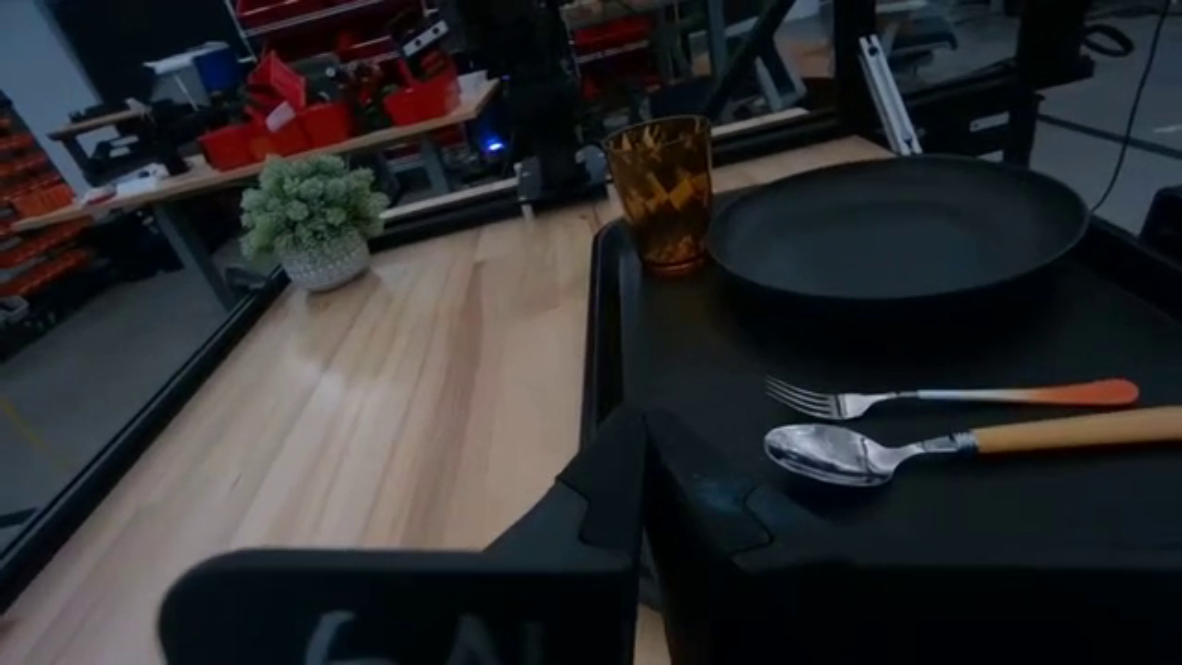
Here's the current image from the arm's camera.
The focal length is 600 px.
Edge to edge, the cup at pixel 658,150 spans 77 mm.
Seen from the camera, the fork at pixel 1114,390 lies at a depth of 299 mm.
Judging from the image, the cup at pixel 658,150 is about 132 mm long.
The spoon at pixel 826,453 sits 296 mm from the camera.
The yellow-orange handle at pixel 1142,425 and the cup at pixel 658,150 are 339 mm apart.
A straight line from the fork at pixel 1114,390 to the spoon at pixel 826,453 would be 151 mm long.
